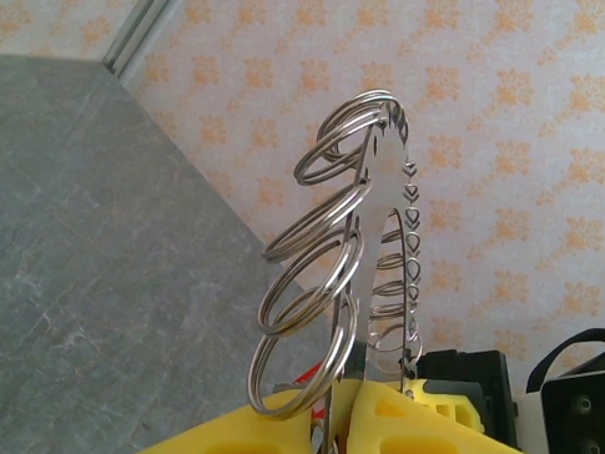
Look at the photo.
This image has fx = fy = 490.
[request] Estimate the distance between the camera and pixel (272,366).
[reply] around 23.4 inches
[request] Give the depth of pixel (586,147) relative to the camera.
[reply] around 24.6 inches
[request] please estimate depth for pixel (328,80)
[reply] around 28.7 inches
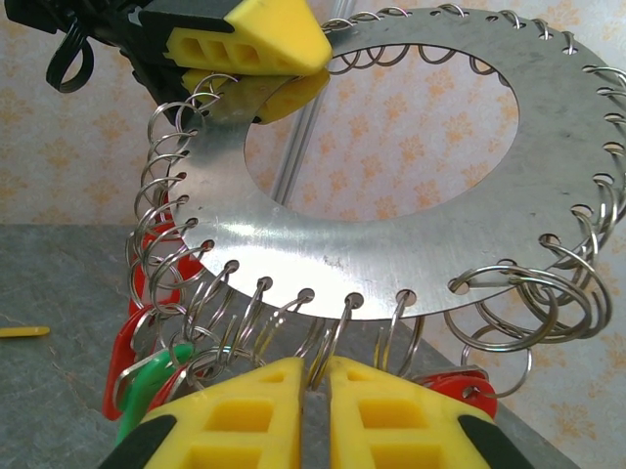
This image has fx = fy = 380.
[request] Estimate the distance between the camera and pixel (268,116).
[reply] around 6.3 inches
[request] Give the depth of pixel (357,81) relative to the camera.
[reply] around 32.1 inches
[request] please estimate depth for pixel (466,382)
[reply] around 3.6 inches
